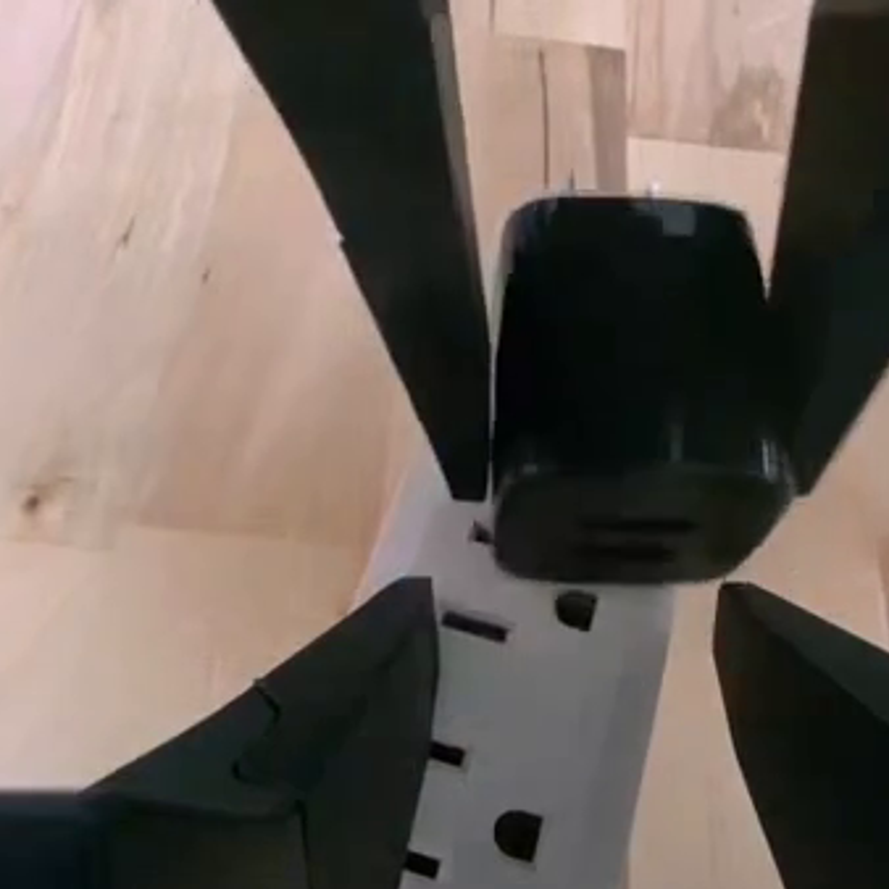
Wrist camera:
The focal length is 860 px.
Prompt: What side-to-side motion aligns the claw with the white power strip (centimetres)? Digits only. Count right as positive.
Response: -0.4

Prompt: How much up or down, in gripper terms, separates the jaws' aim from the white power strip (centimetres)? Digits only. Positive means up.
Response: -0.5

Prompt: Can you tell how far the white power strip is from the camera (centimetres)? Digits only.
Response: 10.8

